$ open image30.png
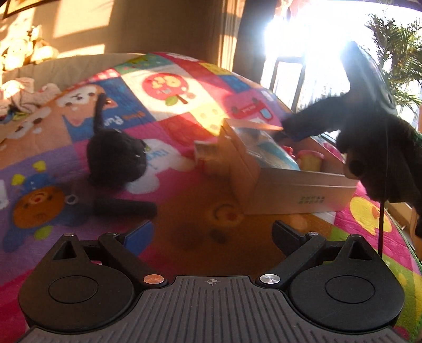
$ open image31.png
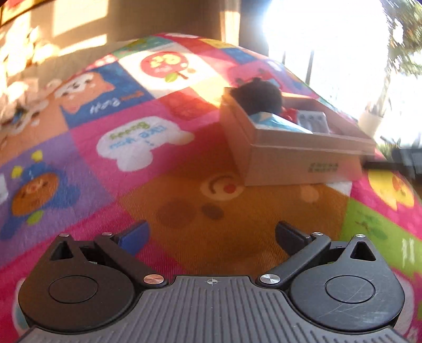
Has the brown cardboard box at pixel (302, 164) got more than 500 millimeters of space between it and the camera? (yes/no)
No.
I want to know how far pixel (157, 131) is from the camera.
325 millimeters.
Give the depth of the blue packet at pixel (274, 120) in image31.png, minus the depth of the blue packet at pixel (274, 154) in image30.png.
-50 millimeters.
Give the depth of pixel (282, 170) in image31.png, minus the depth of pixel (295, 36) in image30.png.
-2202 millimeters.
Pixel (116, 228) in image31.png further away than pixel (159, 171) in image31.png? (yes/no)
No.
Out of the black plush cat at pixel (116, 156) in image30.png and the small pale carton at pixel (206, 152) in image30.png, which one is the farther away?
The small pale carton.
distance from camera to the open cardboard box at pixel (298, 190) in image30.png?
239 millimeters.
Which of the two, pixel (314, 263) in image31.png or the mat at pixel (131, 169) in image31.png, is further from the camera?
The mat at pixel (131, 169) in image31.png.
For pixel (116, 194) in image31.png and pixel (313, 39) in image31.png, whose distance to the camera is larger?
Pixel (313, 39) in image31.png.
